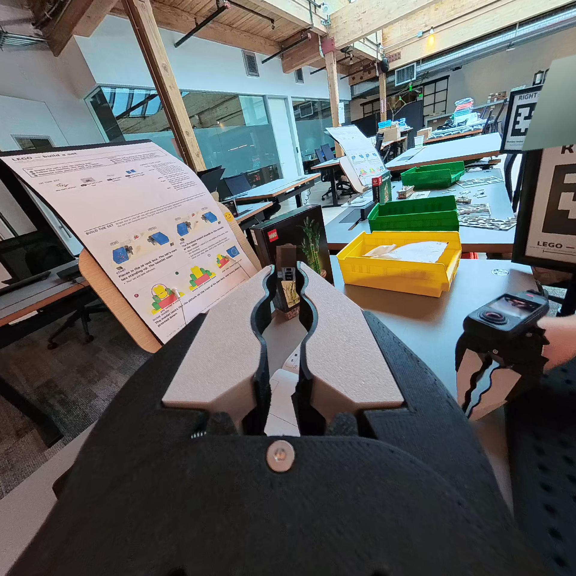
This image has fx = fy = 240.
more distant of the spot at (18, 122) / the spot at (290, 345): the spot at (18, 122)
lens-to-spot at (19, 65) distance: 3.00 meters
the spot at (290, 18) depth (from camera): 4.33 meters
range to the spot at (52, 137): 3.27 meters
